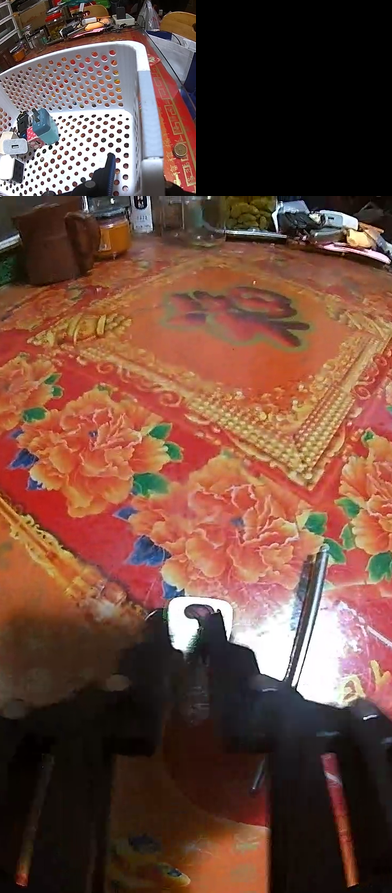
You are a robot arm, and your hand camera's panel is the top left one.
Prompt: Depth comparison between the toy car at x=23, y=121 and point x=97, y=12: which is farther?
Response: Point x=97, y=12

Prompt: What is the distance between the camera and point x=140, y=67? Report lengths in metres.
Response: 0.112m

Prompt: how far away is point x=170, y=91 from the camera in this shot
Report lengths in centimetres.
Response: 26.3cm

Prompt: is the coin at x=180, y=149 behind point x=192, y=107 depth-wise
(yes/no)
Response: No

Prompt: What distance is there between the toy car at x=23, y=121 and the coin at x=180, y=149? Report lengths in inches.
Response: 11.5in

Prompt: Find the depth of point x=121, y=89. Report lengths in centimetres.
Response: 20.6cm

